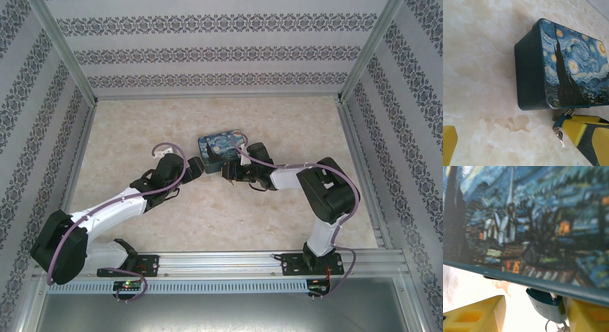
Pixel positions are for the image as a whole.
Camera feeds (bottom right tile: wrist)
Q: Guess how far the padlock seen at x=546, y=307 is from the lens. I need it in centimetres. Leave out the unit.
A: 8.3
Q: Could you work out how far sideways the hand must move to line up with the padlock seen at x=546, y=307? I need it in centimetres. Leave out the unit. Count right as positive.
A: +0.6
